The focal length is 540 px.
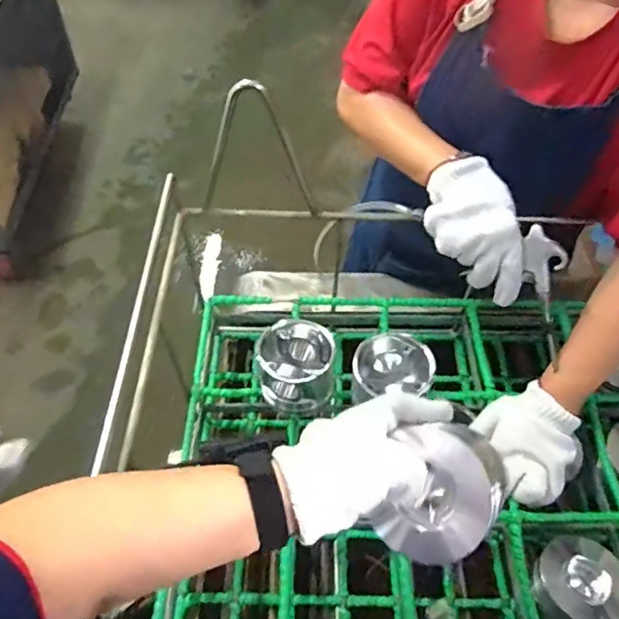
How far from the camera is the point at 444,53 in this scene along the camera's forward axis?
607 millimetres

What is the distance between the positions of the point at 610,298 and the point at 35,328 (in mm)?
1627

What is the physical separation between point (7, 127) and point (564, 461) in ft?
5.765

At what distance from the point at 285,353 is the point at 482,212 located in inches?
11.45

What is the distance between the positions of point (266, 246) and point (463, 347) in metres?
1.203

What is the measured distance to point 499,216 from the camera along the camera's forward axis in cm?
58.9

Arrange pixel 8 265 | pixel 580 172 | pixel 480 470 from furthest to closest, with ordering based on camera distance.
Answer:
1. pixel 8 265
2. pixel 580 172
3. pixel 480 470

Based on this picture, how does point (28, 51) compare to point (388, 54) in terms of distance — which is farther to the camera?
point (28, 51)

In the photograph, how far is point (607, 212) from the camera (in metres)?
0.607

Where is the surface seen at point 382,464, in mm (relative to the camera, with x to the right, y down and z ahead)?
(54, 114, 396)

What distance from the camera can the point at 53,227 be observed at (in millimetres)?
1952

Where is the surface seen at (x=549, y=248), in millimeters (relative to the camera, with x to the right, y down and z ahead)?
(272, -69, 606)

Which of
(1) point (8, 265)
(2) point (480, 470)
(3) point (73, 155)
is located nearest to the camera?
(2) point (480, 470)

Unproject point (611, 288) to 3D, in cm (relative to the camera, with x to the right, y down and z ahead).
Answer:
(34.8, -2.4, 61.6)

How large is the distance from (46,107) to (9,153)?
9.41 inches

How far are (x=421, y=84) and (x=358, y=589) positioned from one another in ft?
2.023

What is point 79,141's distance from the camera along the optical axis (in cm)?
222.7

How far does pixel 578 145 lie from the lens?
58.8 cm

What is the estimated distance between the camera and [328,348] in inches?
26.63

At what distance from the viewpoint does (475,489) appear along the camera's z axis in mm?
377

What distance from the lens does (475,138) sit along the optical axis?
25.03 inches

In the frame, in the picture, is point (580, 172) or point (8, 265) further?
point (8, 265)

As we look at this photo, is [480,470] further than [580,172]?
No
